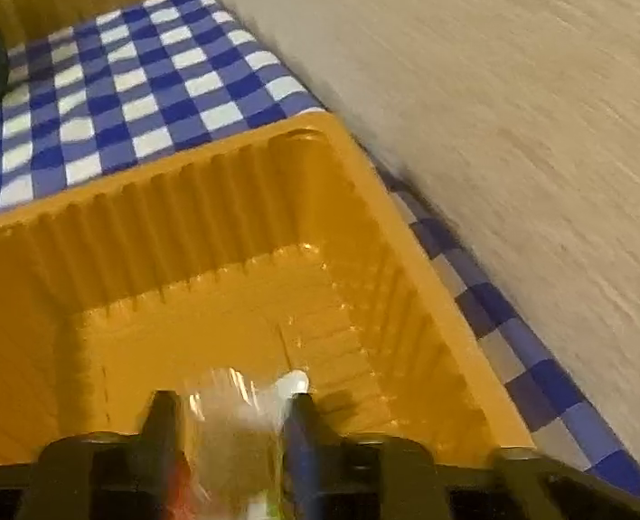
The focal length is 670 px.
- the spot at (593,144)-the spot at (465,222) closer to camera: the spot at (593,144)
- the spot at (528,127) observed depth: 27 centimetres
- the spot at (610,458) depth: 27 centimetres
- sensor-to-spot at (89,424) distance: 32 centimetres
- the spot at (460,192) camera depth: 35 centimetres
